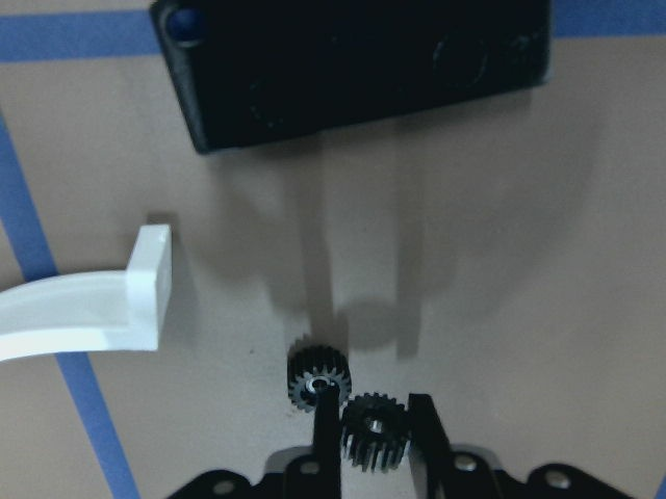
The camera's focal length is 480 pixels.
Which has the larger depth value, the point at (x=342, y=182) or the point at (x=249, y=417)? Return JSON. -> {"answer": "point at (x=249, y=417)"}
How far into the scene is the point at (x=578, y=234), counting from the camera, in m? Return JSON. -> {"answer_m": 0.154}
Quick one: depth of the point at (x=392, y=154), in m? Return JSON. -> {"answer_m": 0.134}
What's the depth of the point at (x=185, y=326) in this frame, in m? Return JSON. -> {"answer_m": 0.154}
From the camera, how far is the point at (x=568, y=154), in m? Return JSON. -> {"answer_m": 0.140}
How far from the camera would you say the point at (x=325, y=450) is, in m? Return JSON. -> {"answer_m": 0.121}
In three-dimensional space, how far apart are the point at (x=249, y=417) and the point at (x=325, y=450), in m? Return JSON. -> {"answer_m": 0.064}
